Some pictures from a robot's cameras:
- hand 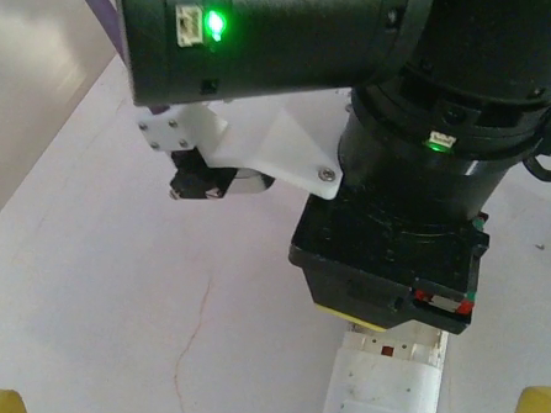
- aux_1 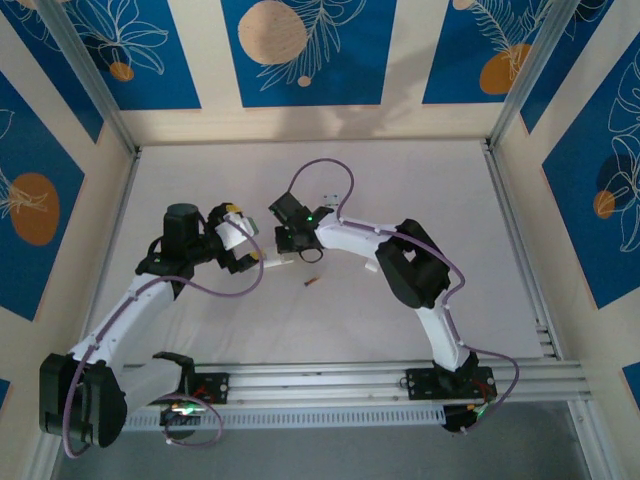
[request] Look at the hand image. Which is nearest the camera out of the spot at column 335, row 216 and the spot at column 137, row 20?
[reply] That's the spot at column 137, row 20.
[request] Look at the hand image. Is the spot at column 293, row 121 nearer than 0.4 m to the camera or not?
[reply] Yes
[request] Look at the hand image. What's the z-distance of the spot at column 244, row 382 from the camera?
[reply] 0.285 m or so.
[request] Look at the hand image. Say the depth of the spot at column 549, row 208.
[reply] About 0.272 m from the camera.
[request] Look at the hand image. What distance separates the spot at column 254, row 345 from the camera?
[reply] 0.296 m or so.
